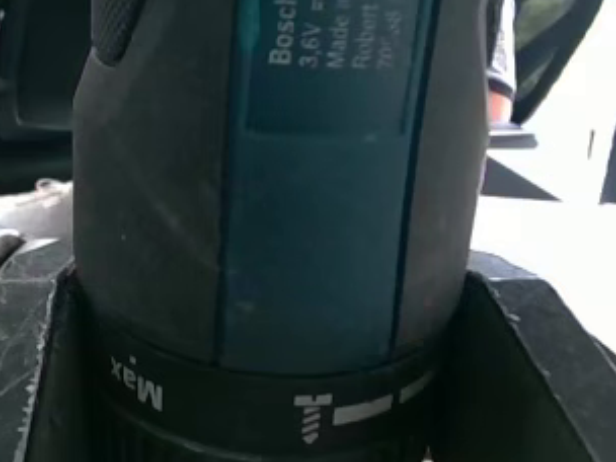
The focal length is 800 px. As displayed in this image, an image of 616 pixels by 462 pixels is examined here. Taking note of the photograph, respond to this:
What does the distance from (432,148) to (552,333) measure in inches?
0.81

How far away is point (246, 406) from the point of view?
71mm

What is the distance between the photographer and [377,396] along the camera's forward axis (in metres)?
0.075

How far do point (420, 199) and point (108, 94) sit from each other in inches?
1.09

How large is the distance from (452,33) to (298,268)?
2.2 cm

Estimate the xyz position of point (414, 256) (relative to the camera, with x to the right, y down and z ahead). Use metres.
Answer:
(0.009, 0.002, 0.070)

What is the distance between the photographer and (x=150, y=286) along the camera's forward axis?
68mm

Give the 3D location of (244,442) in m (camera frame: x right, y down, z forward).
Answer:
(-0.006, 0.019, 0.073)

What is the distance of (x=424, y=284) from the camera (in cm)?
7.3

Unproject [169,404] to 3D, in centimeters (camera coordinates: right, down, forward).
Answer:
(-1.3, 1.6, 7.3)

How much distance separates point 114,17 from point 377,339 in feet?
0.117

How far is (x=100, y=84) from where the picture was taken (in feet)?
0.216

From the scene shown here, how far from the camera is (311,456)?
0.075 metres

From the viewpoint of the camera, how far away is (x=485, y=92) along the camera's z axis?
6.9 centimetres

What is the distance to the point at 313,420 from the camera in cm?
7.3

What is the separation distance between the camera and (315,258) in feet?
0.217

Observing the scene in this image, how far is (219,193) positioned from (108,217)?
1.2 cm
